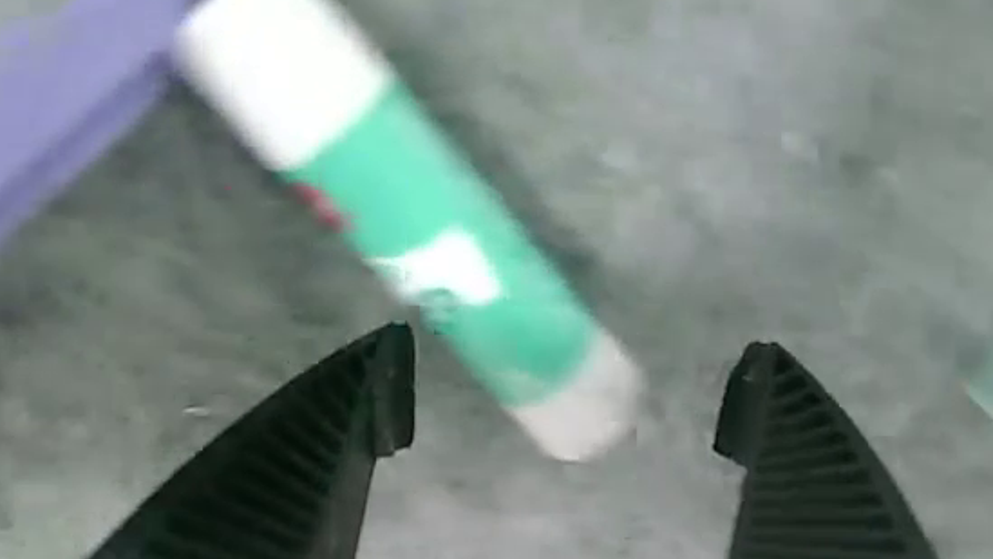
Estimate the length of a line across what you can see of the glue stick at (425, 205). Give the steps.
True size ≈ 2.0 cm
Endpoints: (363, 259), (472, 167)
Size in pixels = sqrt((472 - 363)^2 + (259 - 167)^2) = 143 px
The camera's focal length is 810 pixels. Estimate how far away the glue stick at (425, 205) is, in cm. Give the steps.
Depth = focal length * true size / size in pixels = 810 * 2.0 / 143 = 11.3 cm
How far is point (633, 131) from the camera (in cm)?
12.5
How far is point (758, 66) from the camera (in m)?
0.122
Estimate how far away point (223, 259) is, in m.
0.130
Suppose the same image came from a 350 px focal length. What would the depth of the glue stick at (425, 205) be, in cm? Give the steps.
Depth = focal length * true size / size in pixels = 350 * 2.0 / 143 = 4.9 cm
